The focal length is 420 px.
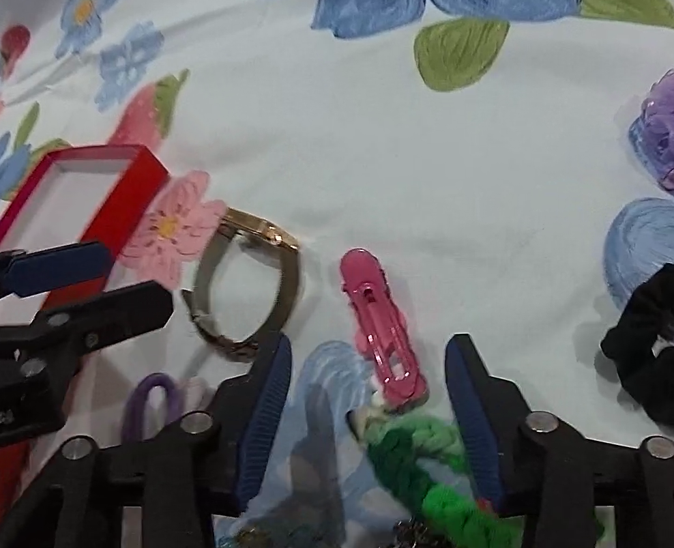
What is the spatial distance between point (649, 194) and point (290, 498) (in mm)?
185

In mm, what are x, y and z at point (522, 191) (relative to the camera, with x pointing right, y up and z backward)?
(76, 33, -158)

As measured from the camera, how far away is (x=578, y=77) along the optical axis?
17.1 cm

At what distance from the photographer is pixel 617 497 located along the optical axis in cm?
6.2

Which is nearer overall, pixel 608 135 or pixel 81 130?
pixel 608 135

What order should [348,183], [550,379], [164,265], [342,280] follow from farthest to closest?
[164,265], [348,183], [342,280], [550,379]

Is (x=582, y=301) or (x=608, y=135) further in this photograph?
(x=608, y=135)

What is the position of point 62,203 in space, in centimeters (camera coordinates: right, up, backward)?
(-23.9, 5.5, -30.4)

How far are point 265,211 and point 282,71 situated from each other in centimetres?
10.8

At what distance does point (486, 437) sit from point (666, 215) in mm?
123

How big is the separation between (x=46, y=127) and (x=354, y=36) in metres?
0.382

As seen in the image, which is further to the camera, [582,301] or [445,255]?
[445,255]

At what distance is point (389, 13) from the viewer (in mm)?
235

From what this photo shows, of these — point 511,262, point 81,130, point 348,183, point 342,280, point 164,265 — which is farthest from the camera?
point 81,130

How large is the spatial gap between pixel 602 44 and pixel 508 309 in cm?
16.7

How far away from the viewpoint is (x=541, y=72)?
0.585ft

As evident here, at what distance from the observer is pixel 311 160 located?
0.671 feet

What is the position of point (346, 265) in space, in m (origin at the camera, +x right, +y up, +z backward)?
(0.004, 0.003, -0.161)

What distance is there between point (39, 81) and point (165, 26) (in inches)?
10.15

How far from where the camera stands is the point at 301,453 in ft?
0.473

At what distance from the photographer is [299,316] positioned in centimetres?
16.9

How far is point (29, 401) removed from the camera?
0.083 metres

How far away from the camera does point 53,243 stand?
279 mm
